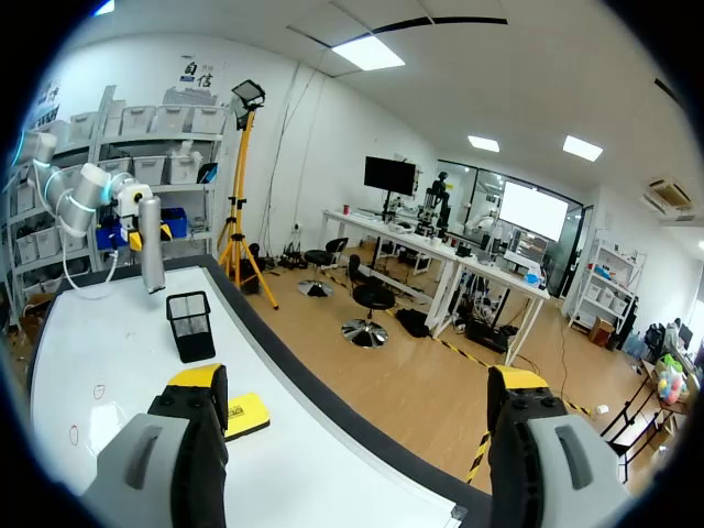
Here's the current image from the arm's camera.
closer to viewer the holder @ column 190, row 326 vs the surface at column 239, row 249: the holder @ column 190, row 326
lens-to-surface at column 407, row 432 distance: 1.0 m
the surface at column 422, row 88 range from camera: 2.4 m
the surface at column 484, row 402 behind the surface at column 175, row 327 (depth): 0.9 m
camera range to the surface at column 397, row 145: 4.0 m
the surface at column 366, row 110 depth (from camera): 3.1 m
